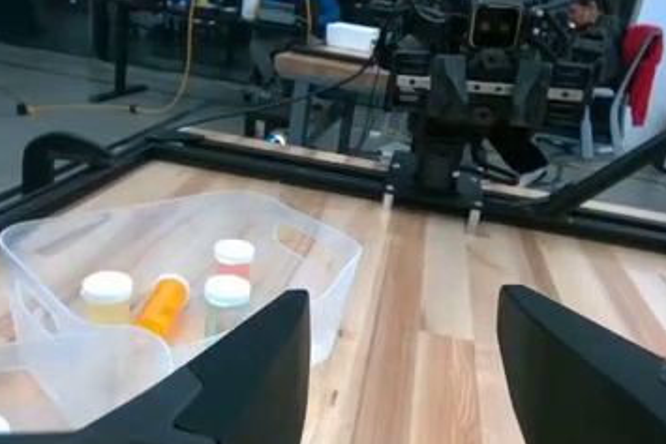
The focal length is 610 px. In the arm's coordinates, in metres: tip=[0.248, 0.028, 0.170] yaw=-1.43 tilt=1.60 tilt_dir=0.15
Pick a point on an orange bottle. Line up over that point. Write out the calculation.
Orange bottle: pixel (166, 302)
Where the gripper would land: below the picture
Offset right in the picture ≈ -0.113 m
Offset up in the picture ≈ 0.281 m
Picture right, in the arm's axes = (cos(yaw), sin(yaw)) = (cos(-1.43), sin(-1.43)) = (0.140, -0.990)
Picture up, in the arm's axes = (-sin(yaw), cos(yaw)) = (0.990, 0.140)
Move = offset right × picture right + offset up × picture up = -0.113 × (0.140, -0.990) + 0.281 × (0.990, 0.140) = (0.262, 0.151) m
Target = tip + move = (0.248, 0.028) + (0.262, 0.151) = (0.510, 0.179) m
Length of the move = √(0.262² + 0.151²) = 0.302 m
Lined up before moving (within 0.02 m)? 0.302 ≥ 0.02, so no
